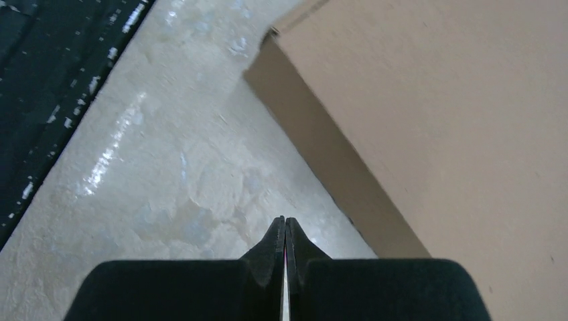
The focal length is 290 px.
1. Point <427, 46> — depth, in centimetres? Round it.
14 cm.
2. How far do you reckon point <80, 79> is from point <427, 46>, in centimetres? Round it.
19 cm.
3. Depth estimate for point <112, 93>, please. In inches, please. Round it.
7 in.
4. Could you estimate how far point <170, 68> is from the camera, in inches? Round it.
7 in.
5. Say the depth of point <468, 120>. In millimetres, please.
149 mm.
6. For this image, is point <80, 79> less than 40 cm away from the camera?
Yes.
